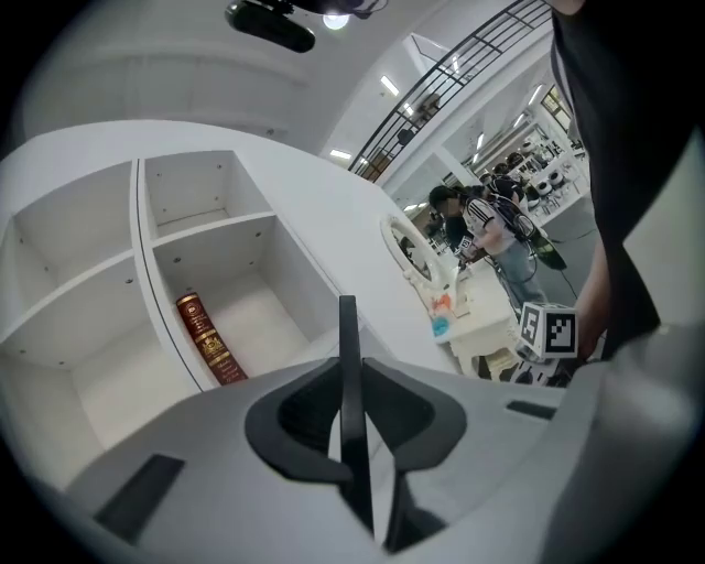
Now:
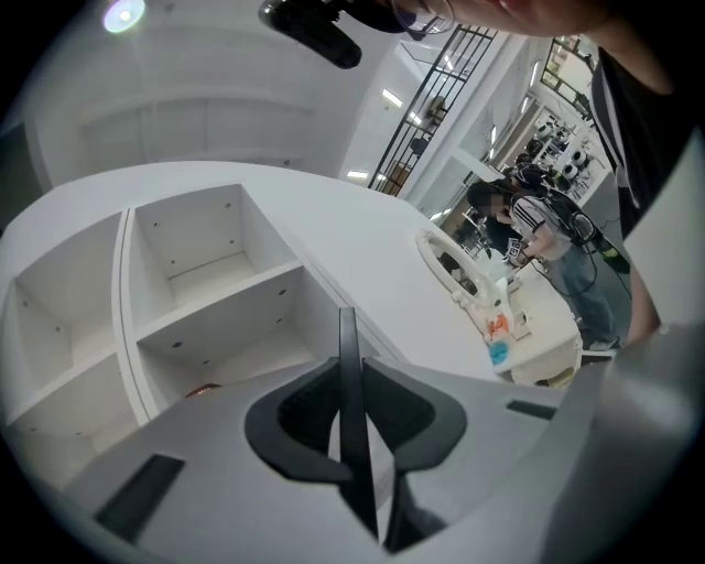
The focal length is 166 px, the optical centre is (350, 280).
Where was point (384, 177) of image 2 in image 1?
[366, 162]
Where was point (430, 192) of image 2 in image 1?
[407, 183]
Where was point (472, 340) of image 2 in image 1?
[416, 312]
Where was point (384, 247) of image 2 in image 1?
[349, 223]
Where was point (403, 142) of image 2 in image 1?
[390, 131]
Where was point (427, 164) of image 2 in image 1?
[409, 156]
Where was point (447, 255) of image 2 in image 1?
[407, 239]
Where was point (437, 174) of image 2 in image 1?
[417, 168]
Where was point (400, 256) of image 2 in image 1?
[362, 232]
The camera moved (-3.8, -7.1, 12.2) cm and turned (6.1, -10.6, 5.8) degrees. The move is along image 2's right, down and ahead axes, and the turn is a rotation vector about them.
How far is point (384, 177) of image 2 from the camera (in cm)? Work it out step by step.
Same point in image 1: (366, 162)
Lens distortion: too large to triangulate
Depth by eye ≈ 360.4 cm
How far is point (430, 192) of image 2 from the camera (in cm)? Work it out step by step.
Same point in image 1: (407, 183)
Lens distortion: too large to triangulate
Depth by eye ≈ 324.5 cm
